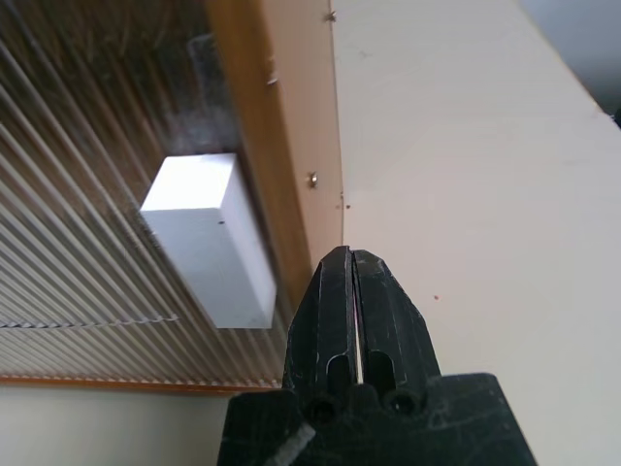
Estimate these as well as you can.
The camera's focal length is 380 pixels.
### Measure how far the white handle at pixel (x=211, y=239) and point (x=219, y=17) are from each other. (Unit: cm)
4.2 cm.

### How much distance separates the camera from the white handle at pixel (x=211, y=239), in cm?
8.0 cm.

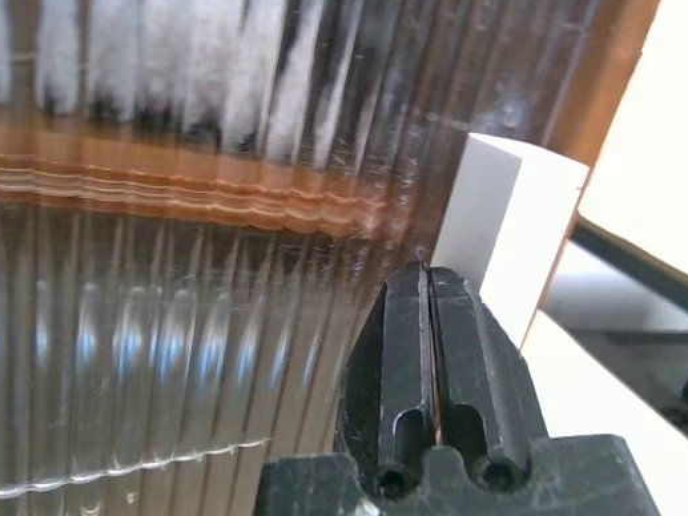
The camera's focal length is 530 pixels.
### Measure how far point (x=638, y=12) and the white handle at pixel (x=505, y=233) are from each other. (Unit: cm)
7.5 cm.

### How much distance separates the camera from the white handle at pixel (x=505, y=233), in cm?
10.5 cm.

